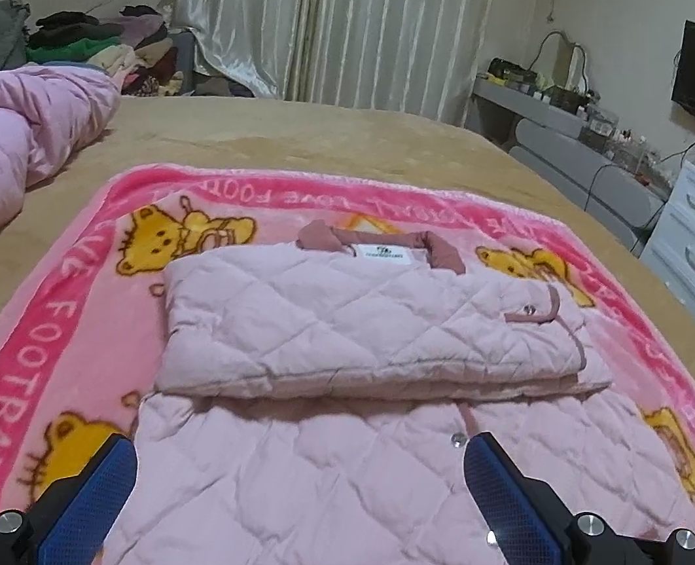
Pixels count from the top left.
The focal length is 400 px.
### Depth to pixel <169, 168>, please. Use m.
Roughly 0.729m.

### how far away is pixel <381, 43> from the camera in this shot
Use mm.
2434mm.

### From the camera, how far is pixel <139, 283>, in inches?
18.4in, roughly.

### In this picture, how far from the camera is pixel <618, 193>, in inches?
That's 62.4in.

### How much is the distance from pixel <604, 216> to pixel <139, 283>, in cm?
My estimate is 195.2cm.

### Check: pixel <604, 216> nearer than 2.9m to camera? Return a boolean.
true

